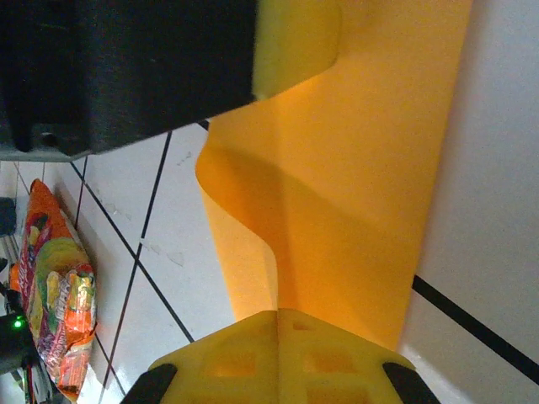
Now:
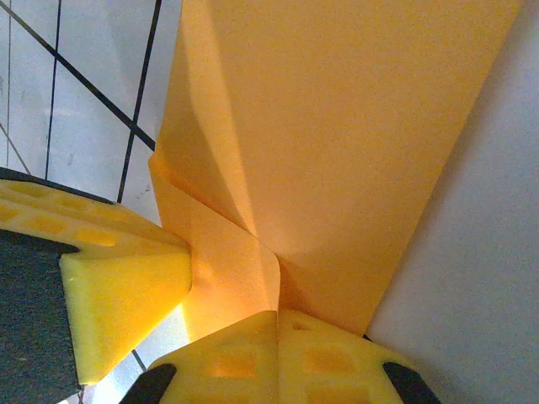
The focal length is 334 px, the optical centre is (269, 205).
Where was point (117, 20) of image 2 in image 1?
hidden
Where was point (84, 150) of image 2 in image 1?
hidden
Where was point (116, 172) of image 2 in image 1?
[159, 144]
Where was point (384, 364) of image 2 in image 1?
on the gripper
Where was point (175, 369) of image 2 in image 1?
on the gripper
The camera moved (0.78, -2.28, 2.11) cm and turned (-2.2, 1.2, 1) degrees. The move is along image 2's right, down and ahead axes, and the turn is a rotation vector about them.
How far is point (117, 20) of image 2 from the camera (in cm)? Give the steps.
Match in image 1: hidden, so can't triangulate
Depth by eye ≈ 14.1 cm
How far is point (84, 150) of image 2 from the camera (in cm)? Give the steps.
Match in image 1: hidden, so can't triangulate
Depth by eye ≈ 17.9 cm
